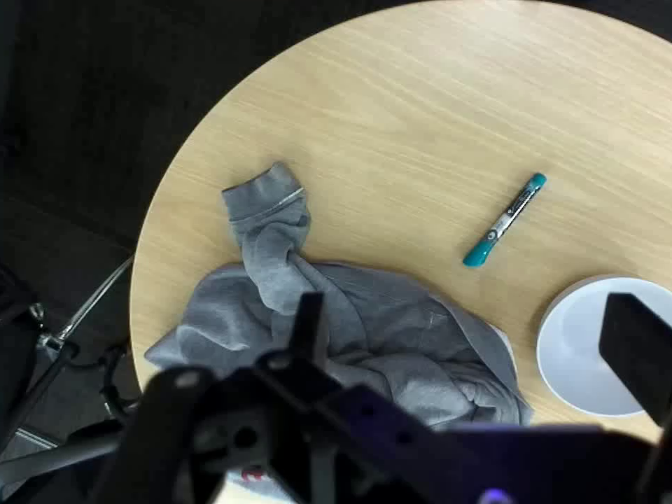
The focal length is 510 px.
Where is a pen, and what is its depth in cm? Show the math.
Location: (475, 257)
Endpoints: (469, 266), (545, 175)
Size in the image = √((545 - 469)² + (266 - 175)²) = 119 px
Real size ≈ 13.3 cm
Distance = focal length × real size / size in the image = 510 × 13.3 / 119 = 57.0 cm
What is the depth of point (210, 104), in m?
1.431
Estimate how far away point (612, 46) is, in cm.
54.2
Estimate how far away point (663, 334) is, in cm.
13.0
